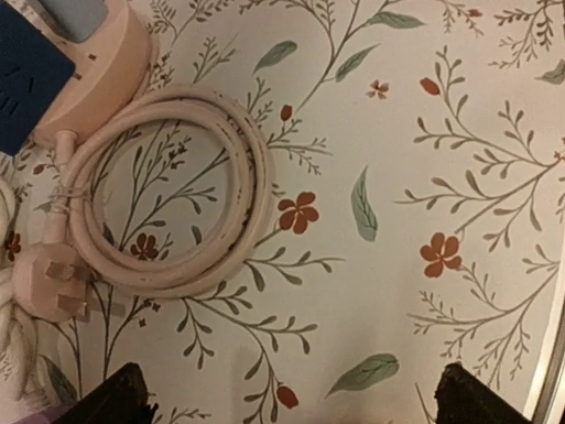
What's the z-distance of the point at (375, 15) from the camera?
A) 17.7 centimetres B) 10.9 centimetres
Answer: A
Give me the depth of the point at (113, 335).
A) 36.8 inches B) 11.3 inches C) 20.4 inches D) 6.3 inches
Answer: D
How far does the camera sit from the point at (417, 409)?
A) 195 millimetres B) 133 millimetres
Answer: B
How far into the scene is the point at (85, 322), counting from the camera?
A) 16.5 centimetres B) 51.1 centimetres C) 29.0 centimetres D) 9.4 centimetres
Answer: A
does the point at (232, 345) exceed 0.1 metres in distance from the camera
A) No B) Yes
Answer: B
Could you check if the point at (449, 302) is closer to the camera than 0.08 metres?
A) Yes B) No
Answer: B
